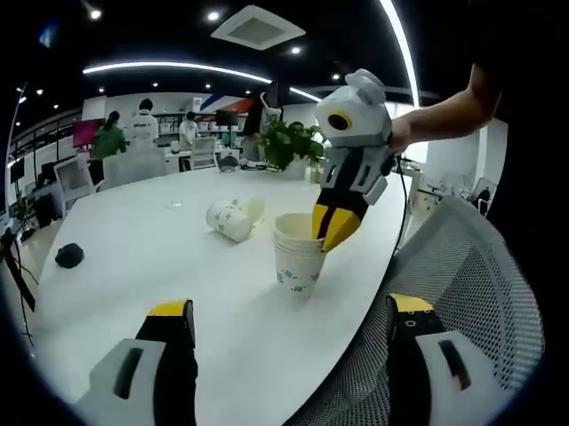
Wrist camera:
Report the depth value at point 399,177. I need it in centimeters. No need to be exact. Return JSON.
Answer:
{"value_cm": 143}
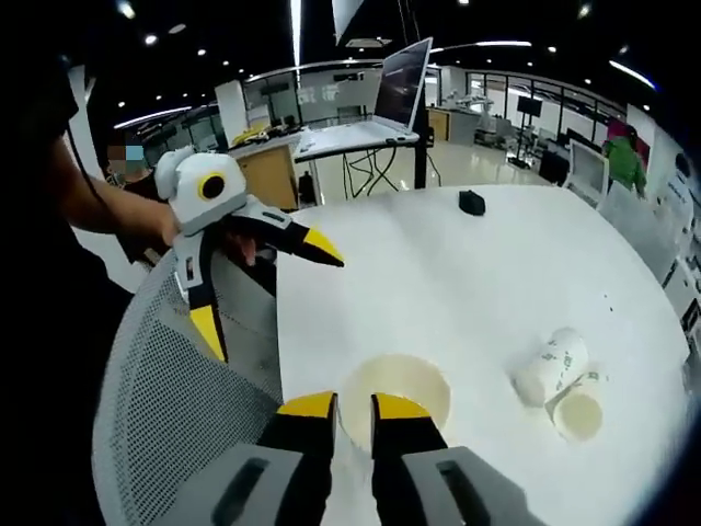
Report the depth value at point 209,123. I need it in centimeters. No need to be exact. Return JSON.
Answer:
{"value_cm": 409}
